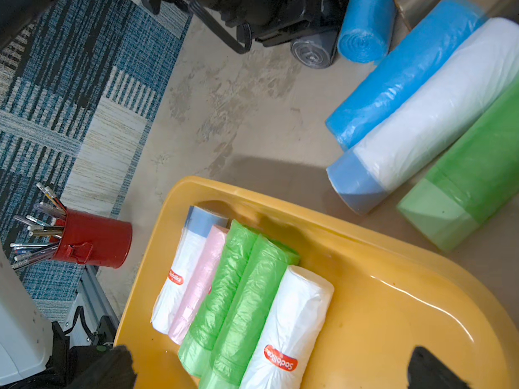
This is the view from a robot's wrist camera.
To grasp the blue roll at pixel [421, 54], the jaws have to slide right.
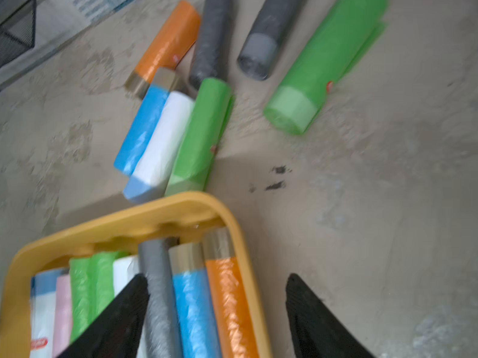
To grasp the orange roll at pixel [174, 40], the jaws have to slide left.
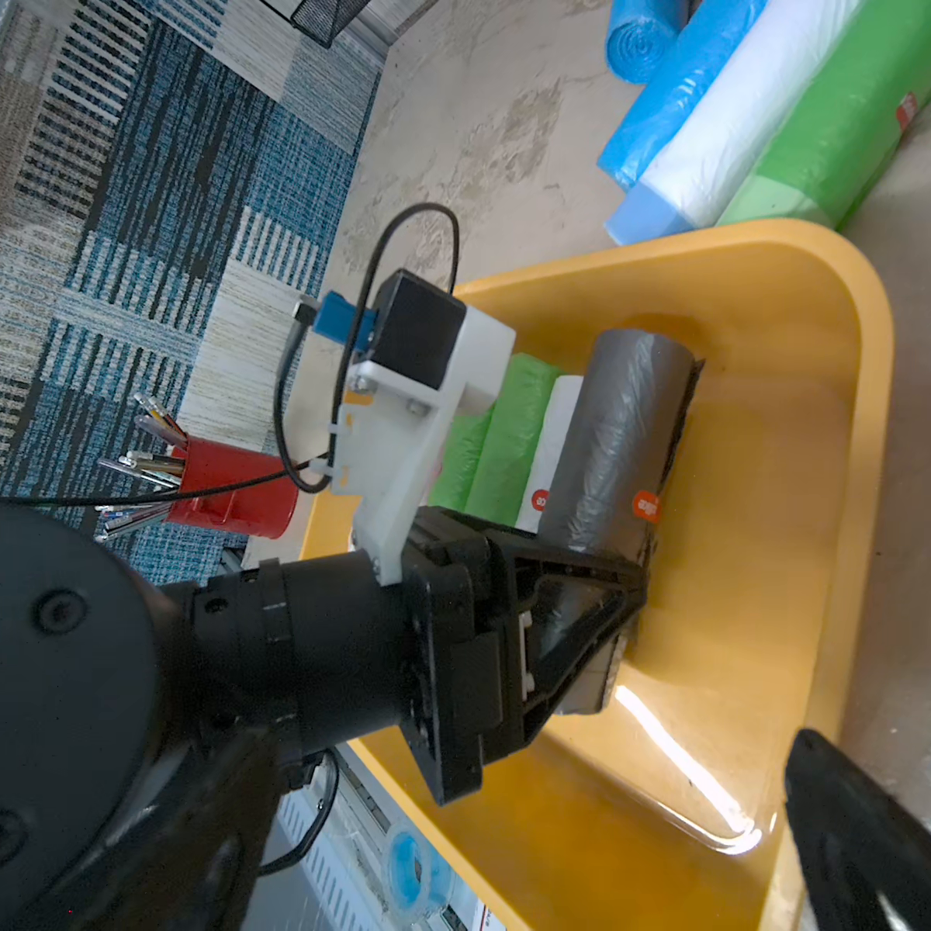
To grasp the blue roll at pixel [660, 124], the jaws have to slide right.
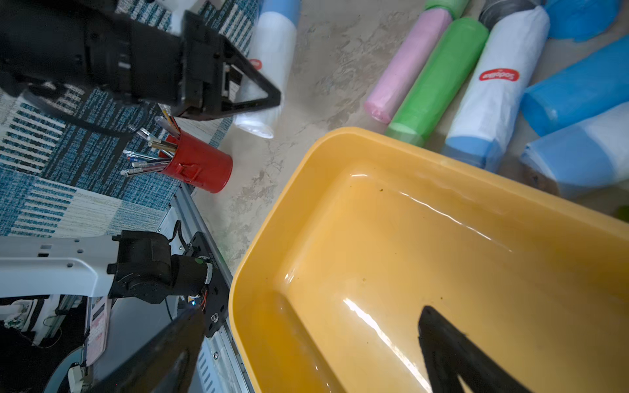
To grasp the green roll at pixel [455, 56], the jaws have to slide right.
